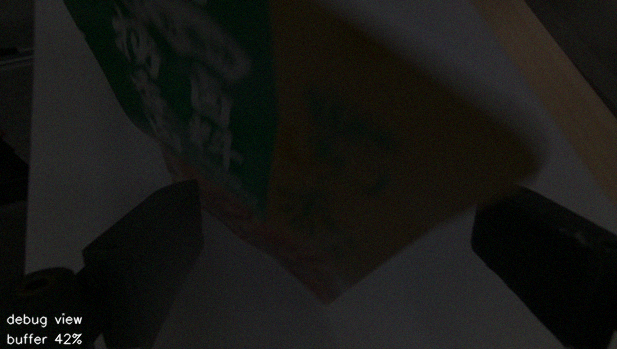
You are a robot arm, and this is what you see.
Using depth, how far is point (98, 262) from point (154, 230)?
approx. 0.5 inches
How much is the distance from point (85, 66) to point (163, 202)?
approx. 13.2 inches
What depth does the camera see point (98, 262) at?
approx. 2.3 inches
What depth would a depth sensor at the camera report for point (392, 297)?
approx. 9.9 inches
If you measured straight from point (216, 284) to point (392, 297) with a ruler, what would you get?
approx. 5.5 inches
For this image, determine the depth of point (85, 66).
approx. 12.7 inches
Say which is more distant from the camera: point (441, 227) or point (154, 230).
point (441, 227)
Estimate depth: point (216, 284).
approx. 9.8 inches
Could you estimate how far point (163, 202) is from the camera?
approx. 3.1 inches
